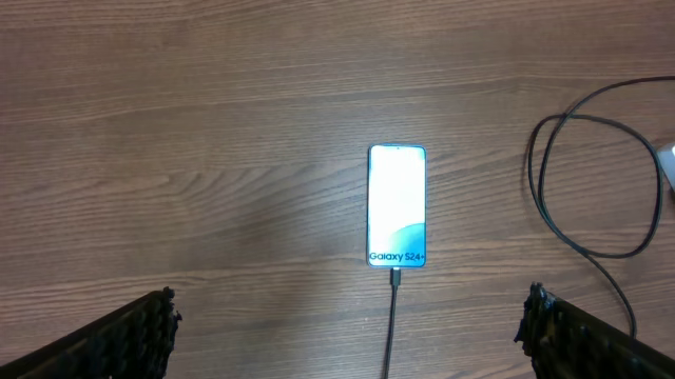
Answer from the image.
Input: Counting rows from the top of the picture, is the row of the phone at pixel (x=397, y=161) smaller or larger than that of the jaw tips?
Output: smaller
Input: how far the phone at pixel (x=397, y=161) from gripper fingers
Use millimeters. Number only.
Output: 369
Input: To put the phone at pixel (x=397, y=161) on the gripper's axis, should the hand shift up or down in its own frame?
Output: down
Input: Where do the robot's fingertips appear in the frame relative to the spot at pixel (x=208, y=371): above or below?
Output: above
